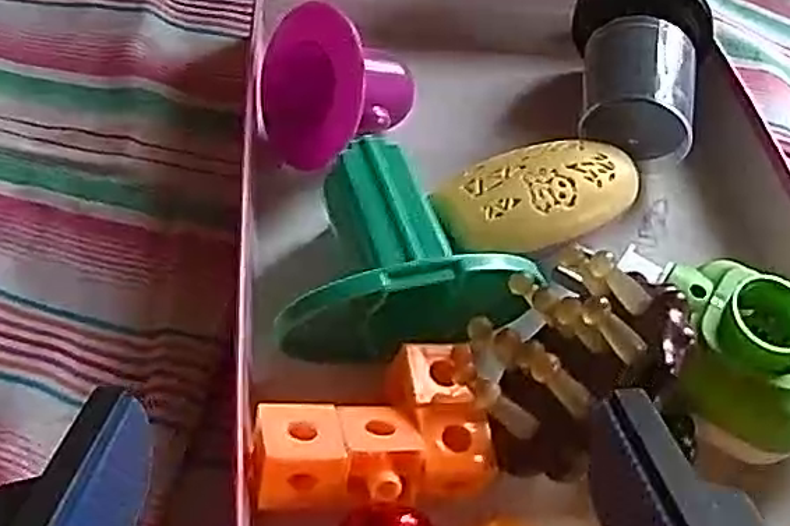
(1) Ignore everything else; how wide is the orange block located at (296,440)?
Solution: 22 mm
